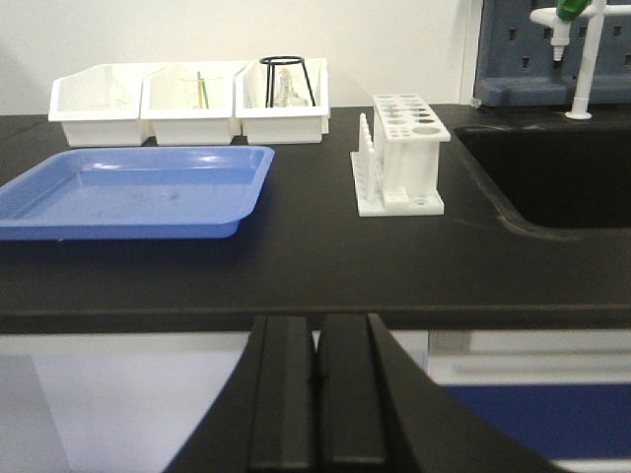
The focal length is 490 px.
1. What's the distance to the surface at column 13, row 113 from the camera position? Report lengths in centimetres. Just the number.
112.9
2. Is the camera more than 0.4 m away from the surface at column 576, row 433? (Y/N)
Y
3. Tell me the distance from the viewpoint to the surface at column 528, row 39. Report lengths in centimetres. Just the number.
100.2
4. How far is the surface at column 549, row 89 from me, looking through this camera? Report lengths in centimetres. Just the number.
96.1
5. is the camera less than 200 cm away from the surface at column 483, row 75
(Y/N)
Y
